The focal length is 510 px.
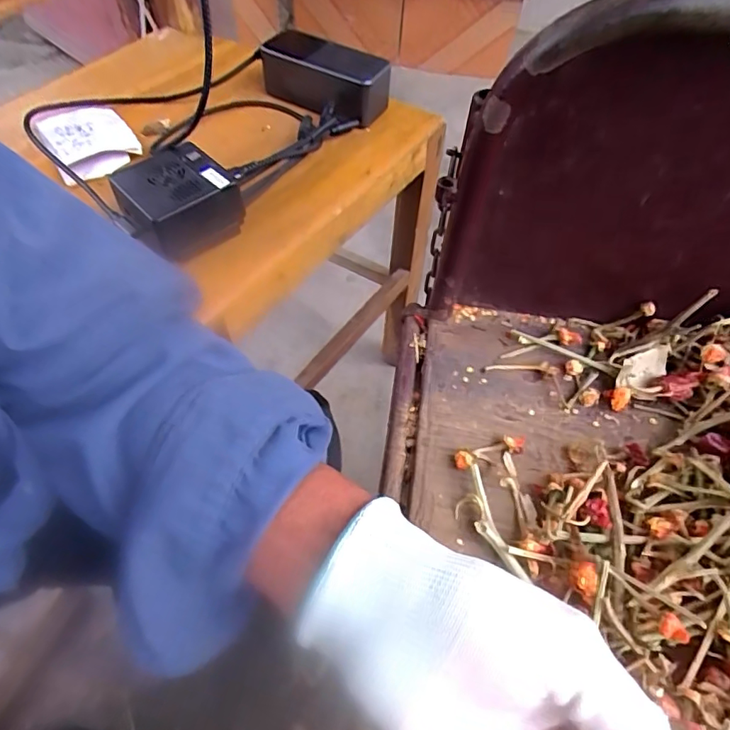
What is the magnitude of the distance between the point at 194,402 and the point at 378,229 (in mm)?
793

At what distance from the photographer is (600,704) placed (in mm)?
156

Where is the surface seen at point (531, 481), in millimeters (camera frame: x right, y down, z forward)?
(106, 74, 328)

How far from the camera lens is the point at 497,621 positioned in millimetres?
171

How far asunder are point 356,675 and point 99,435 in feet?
0.537

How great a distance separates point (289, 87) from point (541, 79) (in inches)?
14.78

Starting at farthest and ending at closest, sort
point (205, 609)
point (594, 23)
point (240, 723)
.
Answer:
point (240, 723) → point (205, 609) → point (594, 23)

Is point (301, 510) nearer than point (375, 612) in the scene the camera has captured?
No

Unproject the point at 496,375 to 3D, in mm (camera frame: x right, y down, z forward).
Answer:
(95, 8, 372)

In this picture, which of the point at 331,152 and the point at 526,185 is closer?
the point at 526,185

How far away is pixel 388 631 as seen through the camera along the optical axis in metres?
0.184

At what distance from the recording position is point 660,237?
1.075 ft

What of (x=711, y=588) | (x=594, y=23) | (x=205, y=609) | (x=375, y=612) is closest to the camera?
(x=375, y=612)

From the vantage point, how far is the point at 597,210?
0.319 m

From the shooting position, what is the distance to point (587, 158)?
0.284 m

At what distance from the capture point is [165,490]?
0.771 ft

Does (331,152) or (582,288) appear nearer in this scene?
(582,288)

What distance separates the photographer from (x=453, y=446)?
0.337 meters

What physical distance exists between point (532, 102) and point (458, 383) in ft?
0.599

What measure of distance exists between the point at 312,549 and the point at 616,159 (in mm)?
255

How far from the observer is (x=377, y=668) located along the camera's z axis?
185 millimetres

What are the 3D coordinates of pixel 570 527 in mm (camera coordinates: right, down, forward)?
(118, 93, 296)

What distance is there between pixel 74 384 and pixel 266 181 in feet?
0.937
